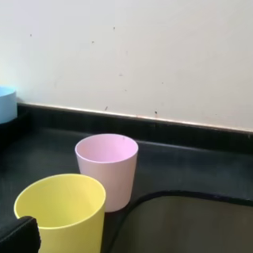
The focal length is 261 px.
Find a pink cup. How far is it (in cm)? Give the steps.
Position in the image: (108, 170)
Endpoints: (79, 169), (134, 176)
Size in the image = √((134 − 79)² + (176 − 169)²) = 55 px
Physical size ≈ 6.6 cm
Distance = focal length × physical size ÷ size in the image = 261 × 6.6 ÷ 55 = 31.3 cm
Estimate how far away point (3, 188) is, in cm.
36.1
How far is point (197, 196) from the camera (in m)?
0.370
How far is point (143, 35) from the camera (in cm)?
43.9
